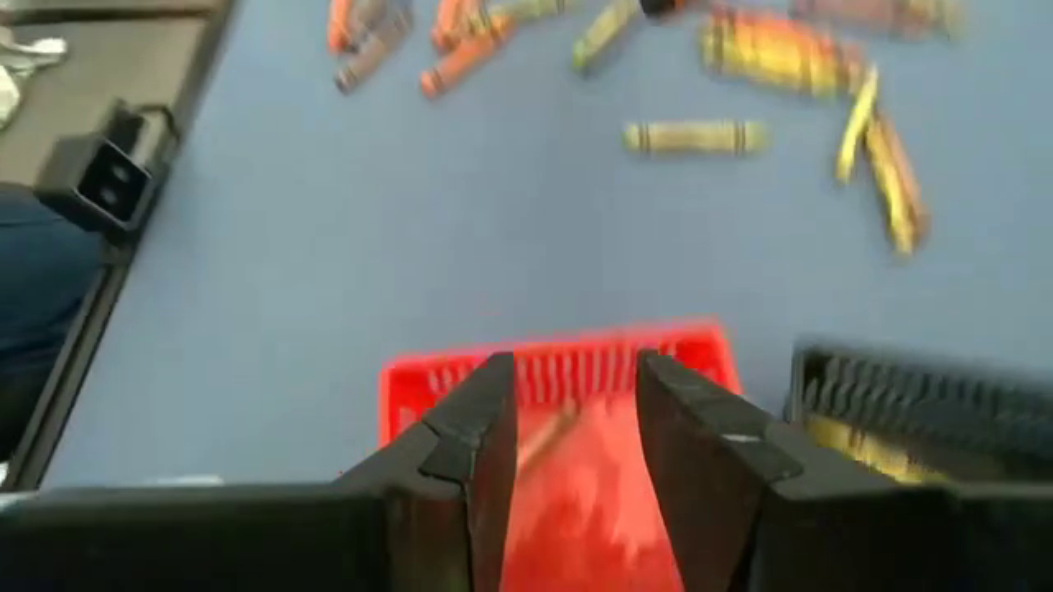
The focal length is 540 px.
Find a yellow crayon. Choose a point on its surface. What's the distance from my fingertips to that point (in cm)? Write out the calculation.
Where the fingertips would meet: pixel (575, 384), depth ≈ 10.9 cm
Yellow crayon: pixel (678, 137), depth ≈ 35.3 cm
Ahead = object depth − fingertip depth = 35.3 − 10.9 = 24.4 cm
Right of the fingertips ≈ 9.2 cm
Down from the fingertips ≈ -12.1 cm
Total distance = √(ahead² + right² + down²) = √(24.4² + 9.2² + (-12.1)²) = 28.7 cm
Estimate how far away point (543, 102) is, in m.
0.38
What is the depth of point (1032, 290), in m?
0.29
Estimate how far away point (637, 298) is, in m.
0.31
